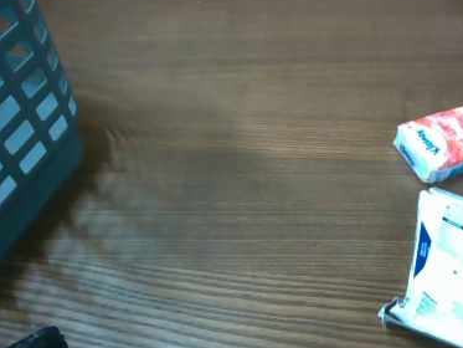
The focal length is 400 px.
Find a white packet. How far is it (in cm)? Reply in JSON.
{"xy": [461, 270], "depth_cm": 27.1}
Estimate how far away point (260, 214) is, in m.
0.329
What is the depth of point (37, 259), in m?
0.314
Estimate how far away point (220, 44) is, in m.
0.471
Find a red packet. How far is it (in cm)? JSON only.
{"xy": [449, 143], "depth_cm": 32.6}
